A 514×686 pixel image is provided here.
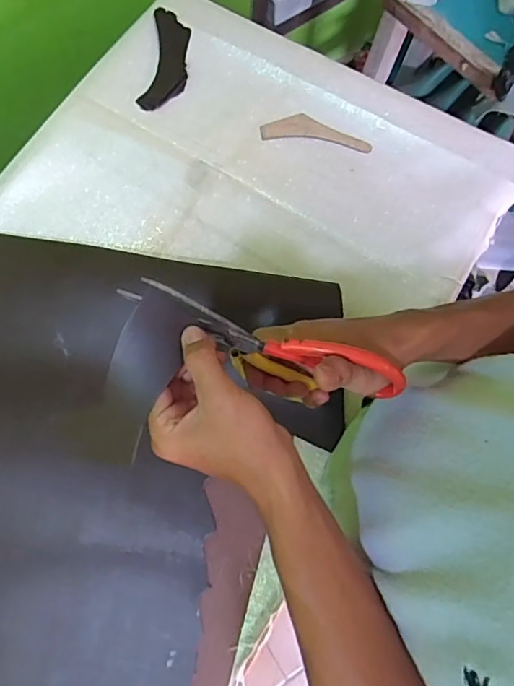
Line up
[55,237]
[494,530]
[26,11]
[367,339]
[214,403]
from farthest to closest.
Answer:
1. [26,11]
2. [55,237]
3. [367,339]
4. [214,403]
5. [494,530]

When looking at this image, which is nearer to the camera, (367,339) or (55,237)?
(367,339)

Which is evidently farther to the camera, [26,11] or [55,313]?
[26,11]

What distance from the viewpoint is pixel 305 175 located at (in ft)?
2.289

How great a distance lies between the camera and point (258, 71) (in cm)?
71.8

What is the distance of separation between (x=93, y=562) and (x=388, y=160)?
607 millimetres

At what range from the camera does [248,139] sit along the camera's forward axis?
2.305ft

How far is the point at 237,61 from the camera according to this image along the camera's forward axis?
2.372ft

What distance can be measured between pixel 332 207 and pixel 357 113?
0.148m

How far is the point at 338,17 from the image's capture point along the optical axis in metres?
1.445

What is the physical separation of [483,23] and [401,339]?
82.6 centimetres

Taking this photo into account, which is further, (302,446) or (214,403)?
(302,446)

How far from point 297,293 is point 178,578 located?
1.083 feet

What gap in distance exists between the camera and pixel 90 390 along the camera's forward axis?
593mm

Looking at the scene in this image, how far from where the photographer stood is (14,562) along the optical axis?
564 millimetres

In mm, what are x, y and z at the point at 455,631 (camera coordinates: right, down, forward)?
(94, 136, 282)

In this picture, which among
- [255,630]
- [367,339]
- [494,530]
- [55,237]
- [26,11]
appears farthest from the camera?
[26,11]

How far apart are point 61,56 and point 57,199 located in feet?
1.742

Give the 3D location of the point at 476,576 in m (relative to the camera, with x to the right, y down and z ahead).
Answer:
(0.103, 0.108, 0.277)

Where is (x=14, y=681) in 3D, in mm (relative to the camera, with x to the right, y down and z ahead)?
(-241, 325, 540)

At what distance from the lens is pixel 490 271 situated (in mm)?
1500

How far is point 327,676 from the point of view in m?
0.343

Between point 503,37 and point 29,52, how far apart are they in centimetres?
89.5
